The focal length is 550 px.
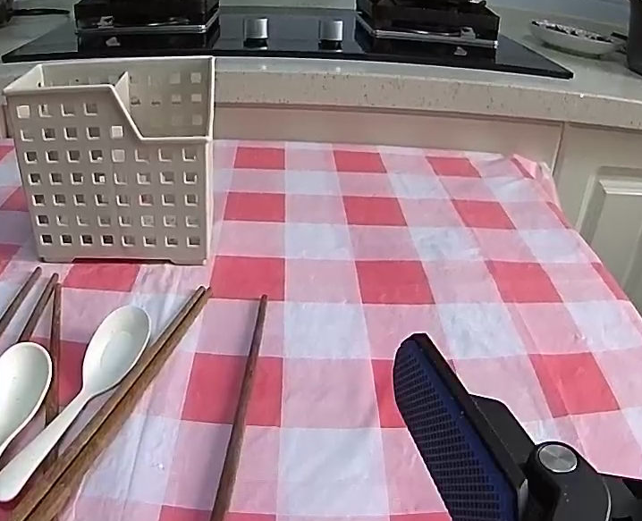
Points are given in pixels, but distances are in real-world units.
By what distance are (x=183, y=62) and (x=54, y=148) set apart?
0.414ft

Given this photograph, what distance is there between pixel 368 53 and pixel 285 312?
1.465 ft

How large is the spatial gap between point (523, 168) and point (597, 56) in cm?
43.9

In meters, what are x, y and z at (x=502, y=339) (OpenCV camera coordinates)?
(0.131, 0.057, 0.379)

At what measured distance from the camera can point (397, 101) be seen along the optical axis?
0.623 meters

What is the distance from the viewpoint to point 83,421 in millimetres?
284

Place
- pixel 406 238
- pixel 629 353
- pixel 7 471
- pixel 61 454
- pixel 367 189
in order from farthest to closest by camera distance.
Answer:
pixel 367 189 > pixel 406 238 > pixel 629 353 > pixel 61 454 > pixel 7 471

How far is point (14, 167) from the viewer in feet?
1.826

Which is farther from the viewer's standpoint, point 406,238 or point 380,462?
point 406,238

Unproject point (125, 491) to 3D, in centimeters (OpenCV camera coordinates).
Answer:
(-9.3, 12.0, 25.1)

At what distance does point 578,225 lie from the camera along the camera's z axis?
77.2cm

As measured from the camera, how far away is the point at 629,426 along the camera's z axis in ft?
1.018

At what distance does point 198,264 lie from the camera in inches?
16.77

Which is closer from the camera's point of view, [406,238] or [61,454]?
[61,454]

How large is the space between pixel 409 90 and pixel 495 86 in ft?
0.364

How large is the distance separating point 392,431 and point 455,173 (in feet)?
1.246

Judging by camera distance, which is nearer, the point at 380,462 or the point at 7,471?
the point at 7,471

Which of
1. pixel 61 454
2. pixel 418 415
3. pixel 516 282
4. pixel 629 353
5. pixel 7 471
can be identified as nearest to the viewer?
pixel 418 415

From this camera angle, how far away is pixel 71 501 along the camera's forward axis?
0.784 ft

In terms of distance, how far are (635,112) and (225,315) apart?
0.616 m

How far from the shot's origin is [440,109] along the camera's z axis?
0.632 metres

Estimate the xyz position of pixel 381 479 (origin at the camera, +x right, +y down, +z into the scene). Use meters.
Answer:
(0.036, 0.116, 0.278)

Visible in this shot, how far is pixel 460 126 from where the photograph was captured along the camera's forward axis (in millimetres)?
656
